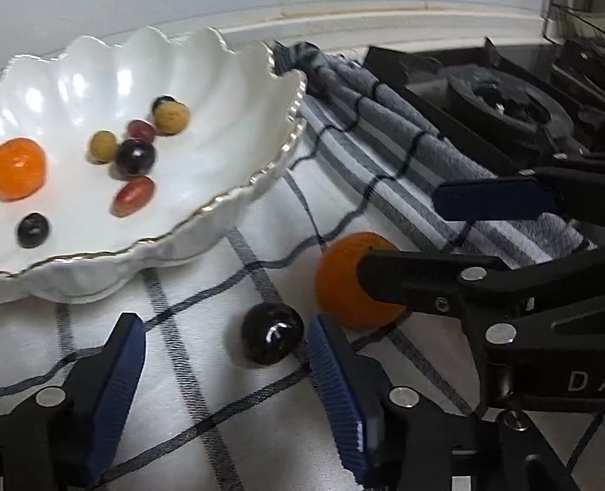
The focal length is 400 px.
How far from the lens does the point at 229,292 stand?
7.78 inches

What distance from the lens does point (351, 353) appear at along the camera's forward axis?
0.101 metres

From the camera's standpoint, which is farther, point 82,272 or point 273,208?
point 273,208

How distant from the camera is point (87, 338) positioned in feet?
0.552

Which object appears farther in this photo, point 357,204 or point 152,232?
point 357,204

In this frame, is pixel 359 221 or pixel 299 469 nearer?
pixel 299 469

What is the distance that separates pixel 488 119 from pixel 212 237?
21.7 centimetres

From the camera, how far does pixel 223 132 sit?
0.275 m

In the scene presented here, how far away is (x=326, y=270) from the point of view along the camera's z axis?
180 mm

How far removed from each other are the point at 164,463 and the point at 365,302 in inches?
4.26

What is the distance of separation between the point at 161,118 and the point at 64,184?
86mm

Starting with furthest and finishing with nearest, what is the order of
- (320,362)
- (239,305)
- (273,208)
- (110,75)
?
(110,75) → (273,208) → (239,305) → (320,362)

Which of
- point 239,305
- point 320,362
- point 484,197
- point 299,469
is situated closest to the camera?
point 320,362

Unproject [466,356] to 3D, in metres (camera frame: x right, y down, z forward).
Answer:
(0.084, 0.056, 0.183)

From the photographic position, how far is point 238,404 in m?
0.160

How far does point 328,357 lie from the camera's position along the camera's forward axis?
0.332 feet

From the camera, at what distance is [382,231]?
23.5 cm

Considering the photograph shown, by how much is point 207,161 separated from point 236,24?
215mm

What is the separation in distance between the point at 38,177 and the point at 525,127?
0.346m

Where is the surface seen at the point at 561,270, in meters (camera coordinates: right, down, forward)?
(0.068, 0.007, 0.087)

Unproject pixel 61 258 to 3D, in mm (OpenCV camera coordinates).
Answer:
(-79, 5, 114)

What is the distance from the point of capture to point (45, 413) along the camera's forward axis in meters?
0.064

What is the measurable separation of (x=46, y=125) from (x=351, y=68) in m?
0.257
